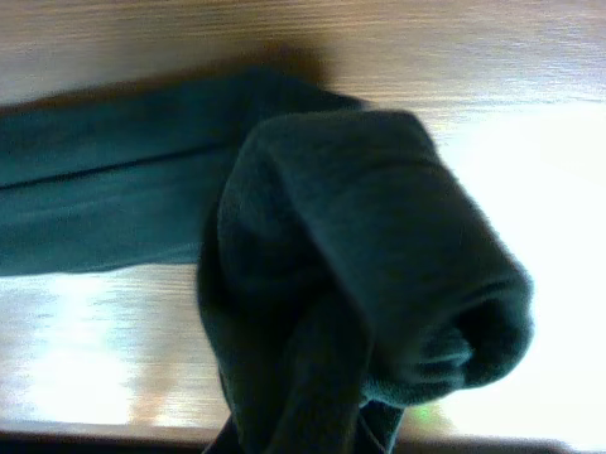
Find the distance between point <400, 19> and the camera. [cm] Roughly 16.7 cm.
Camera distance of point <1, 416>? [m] Roughly 0.316 m.
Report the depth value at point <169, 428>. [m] Roughly 0.306 m.
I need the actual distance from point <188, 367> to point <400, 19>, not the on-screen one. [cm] Roughly 23.9 cm.
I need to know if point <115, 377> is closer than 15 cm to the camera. Nope.
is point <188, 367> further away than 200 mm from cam Yep.
